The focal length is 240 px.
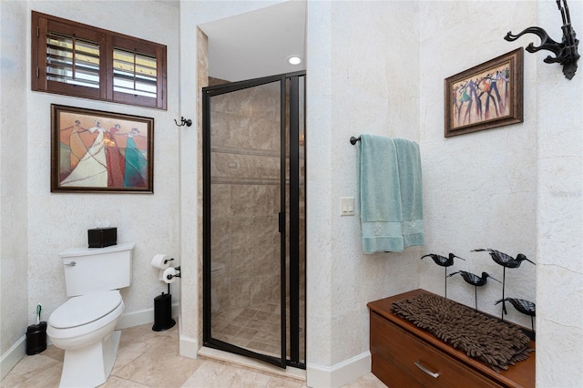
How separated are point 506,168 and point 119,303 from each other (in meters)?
2.61

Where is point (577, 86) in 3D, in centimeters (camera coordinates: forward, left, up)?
(78, -91, 35)

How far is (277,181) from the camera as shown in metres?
1.67

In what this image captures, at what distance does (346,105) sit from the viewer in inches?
59.3

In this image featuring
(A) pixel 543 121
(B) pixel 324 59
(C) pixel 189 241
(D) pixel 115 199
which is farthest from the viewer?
(D) pixel 115 199

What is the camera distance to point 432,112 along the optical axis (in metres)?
1.76

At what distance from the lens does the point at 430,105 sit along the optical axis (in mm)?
1771

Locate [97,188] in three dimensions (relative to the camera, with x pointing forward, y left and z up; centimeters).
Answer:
(204, 164, 5)

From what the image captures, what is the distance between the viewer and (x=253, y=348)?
1.72 meters

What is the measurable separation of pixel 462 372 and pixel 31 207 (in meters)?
2.98

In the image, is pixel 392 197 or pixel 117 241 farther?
pixel 117 241

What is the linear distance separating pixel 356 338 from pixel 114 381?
1561mm

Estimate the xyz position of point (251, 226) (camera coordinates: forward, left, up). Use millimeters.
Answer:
(1826, 299, -244)

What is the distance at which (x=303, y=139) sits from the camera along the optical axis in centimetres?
161

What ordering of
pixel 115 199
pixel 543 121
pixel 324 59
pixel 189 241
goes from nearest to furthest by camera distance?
pixel 543 121 → pixel 324 59 → pixel 189 241 → pixel 115 199

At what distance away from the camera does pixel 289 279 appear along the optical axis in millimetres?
1616

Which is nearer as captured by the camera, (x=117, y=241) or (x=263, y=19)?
(x=263, y=19)

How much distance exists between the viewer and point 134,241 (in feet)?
7.13

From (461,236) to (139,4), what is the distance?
3.24m

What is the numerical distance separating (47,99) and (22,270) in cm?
132

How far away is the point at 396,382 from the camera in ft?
4.71

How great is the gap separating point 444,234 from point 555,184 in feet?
3.18

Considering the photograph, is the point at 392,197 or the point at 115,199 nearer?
the point at 392,197
